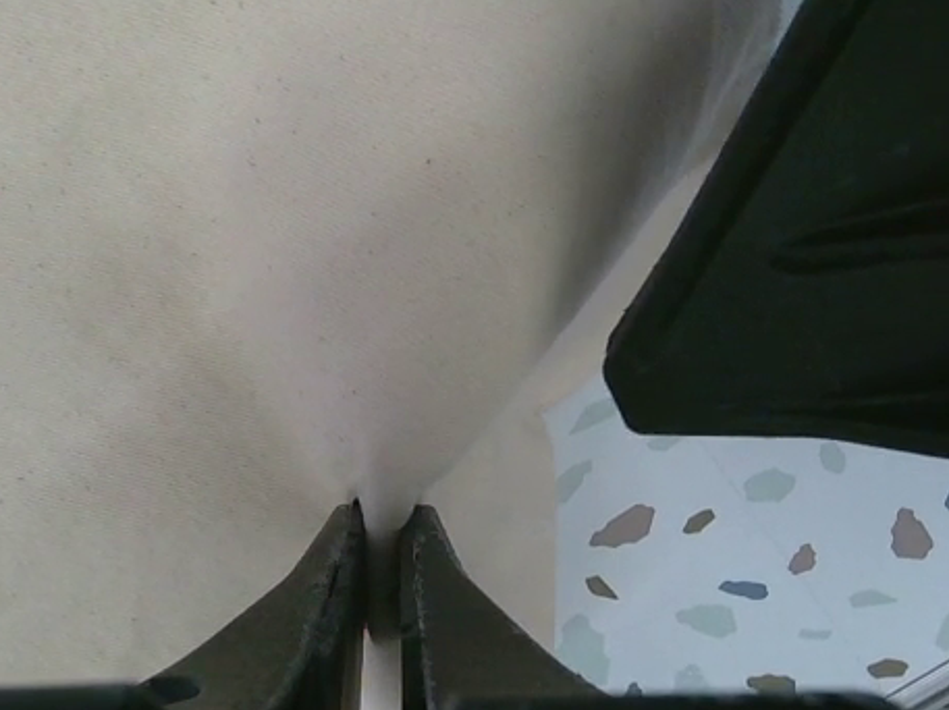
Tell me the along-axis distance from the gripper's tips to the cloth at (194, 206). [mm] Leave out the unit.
71

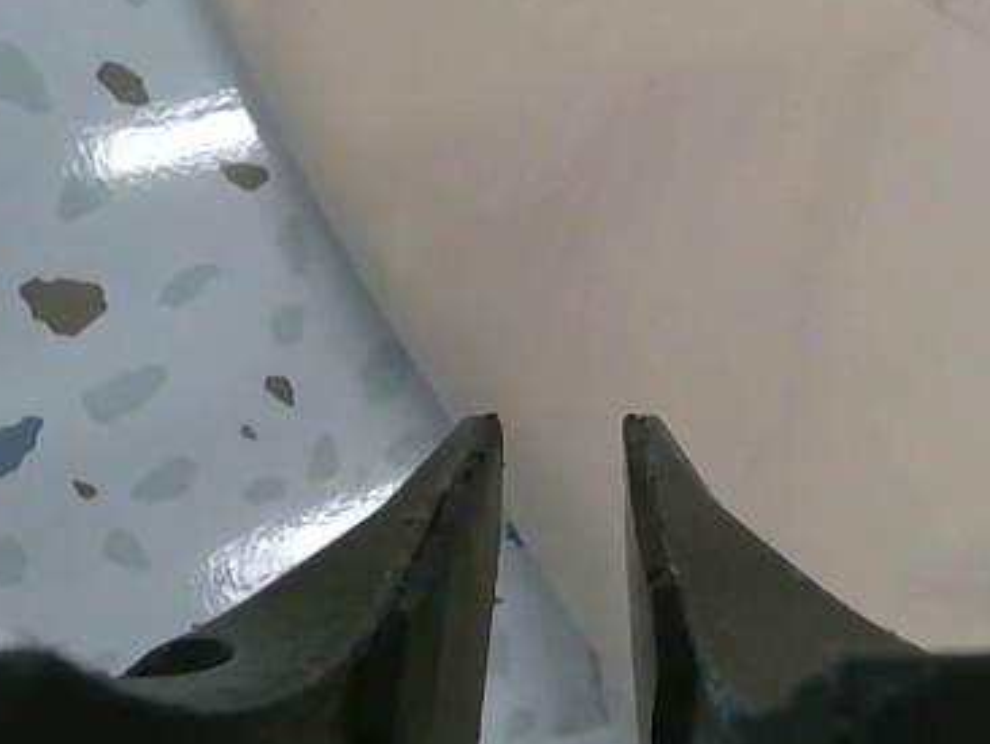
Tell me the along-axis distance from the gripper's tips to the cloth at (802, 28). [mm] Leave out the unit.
184

